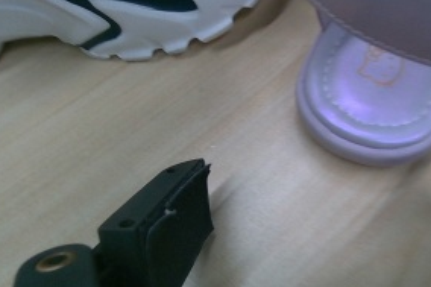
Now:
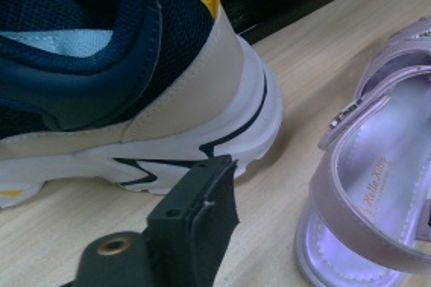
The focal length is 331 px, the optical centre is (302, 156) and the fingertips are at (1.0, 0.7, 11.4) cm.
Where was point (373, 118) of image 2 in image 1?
out of view
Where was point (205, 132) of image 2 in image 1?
out of view
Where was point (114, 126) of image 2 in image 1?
out of view
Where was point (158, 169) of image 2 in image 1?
[118, 11]
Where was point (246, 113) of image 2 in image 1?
out of view
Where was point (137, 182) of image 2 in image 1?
[100, 41]
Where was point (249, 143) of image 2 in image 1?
out of view
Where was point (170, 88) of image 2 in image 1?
out of view
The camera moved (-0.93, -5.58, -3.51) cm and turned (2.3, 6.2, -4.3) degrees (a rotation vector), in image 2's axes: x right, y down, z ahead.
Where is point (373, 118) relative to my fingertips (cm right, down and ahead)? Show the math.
Match in image 1: out of view, so can't triangulate
Estimated depth ≈ 15.9 cm
Right of the camera = (x - centre x) × depth / focal length = (373 - 302) × 15.9 / 331 = 3.4 cm
Down from the camera = (y - centre y) × depth / focal length = (118 - 156) × 15.9 / 331 = -1.8 cm
Offset = (right, down, depth) - fingertips = (3.4, -1.8, 15.9) - (1.0, 0.7, 11.4) = (2.4, -2.5, 4.5) cm
Between the fingers? no
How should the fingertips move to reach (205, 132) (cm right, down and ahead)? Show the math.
Match in image 1: out of view, so can't triangulate
Estimated depth ≈ 13.5 cm
Right of the camera = (x - centre x) × depth / focal length = (205 - 302) × 13.5 / 331 = -4.0 cm
Down from the camera = (y - centre y) × depth / focal length = (132 - 156) × 13.5 / 331 = -1.0 cm
Offset = (right, down, depth) - fingertips = (-4.0, -1.0, 13.5) - (1.0, 0.7, 11.4) = (-5.0, -1.7, 2.1) cm
Between the fingers? no
